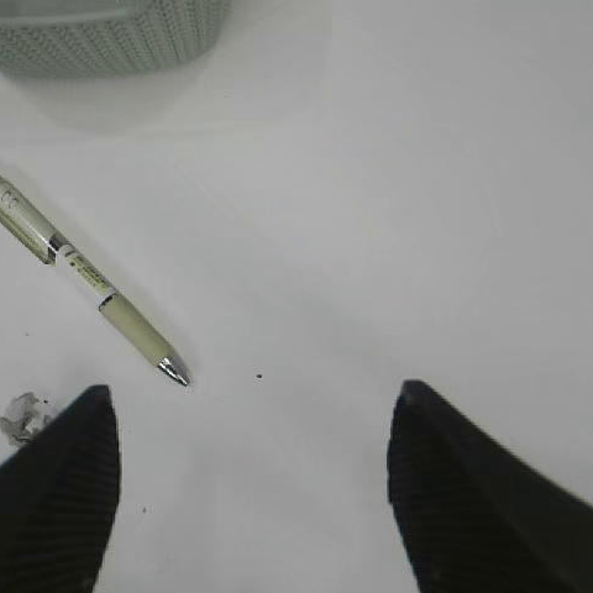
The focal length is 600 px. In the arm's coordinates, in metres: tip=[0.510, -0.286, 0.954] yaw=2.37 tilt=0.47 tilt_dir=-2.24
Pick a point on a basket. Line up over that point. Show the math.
Basket: pixel (69, 37)
Spot straight below the gripper: (261, 342)
Gap right in the image: about -0.075 m
Gap up in the image: about 0.125 m
Image right, in the arm's axes = (cos(yaw), sin(yaw)) = (cos(2.37), sin(2.37)) = (-0.717, 0.697)
Image up, in the arm's axes = (-sin(yaw), cos(yaw)) = (-0.697, -0.717)
Move = gap right * image right + gap up * image up = -0.075 * (-0.717, 0.697) + 0.125 * (-0.697, -0.717) = (-0.033, -0.142) m
New position = tip + move = (0.510, -0.286) + (-0.033, -0.142) = (0.477, -0.428) m
Distance to move = sqrt((-0.033)^2 + (-0.142)^2) = 0.146 m
Already lined up (within 0.02 m)? 0.146 >= 0.02, so no
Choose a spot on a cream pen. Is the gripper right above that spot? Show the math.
Cream pen: pixel (79, 276)
Spot straight below the gripper: (261, 342)
Gap right in the image: about -0.084 m
Gap up in the image: about 0.032 m
Image right, in the arm's axes = (cos(yaw), sin(yaw)) = (cos(2.37), sin(2.37)) = (-0.717, 0.697)
Image up, in the arm's axes = (-sin(yaw), cos(yaw)) = (-0.697, -0.717)
Move = gap right * image right + gap up * image up = -0.084 * (-0.717, 0.697) + 0.032 * (-0.697, -0.717) = (0.038, -0.081) m
New position = tip + move = (0.510, -0.286) + (0.038, -0.081) = (0.548, -0.367) m
Distance to move = sqrt(0.038^2 + (-0.081)^2) = 0.089 m
Lined up (within 0.02 m)? 0.089 >= 0.02, so no
